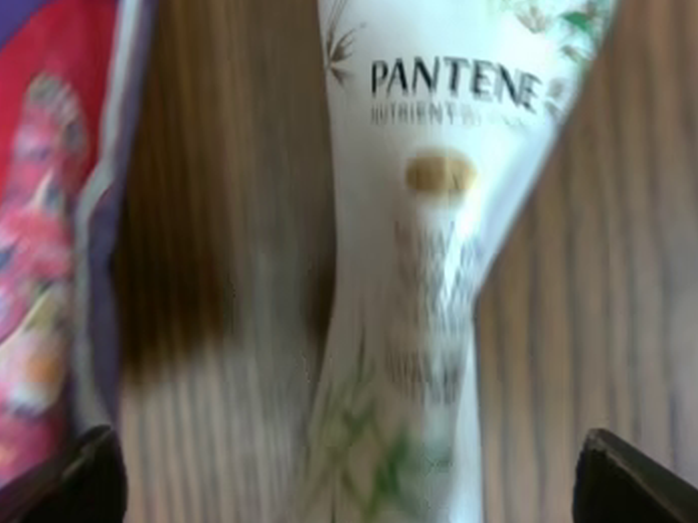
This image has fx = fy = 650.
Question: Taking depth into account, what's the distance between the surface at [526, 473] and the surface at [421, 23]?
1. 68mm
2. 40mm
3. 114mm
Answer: 3. 114mm

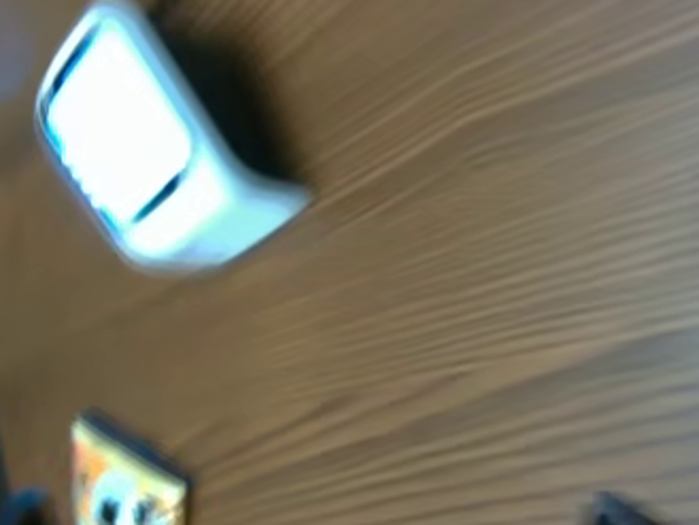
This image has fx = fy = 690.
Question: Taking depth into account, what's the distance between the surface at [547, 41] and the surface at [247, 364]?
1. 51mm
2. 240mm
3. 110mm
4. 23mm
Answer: 2. 240mm

